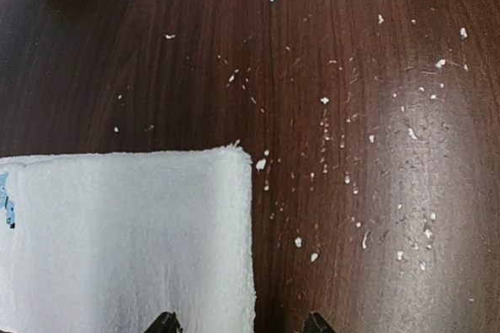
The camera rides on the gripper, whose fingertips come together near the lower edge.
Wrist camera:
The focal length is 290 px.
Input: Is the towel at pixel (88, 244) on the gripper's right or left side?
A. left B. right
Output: A. left
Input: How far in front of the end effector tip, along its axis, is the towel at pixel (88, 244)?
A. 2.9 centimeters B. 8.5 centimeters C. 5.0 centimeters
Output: C. 5.0 centimeters
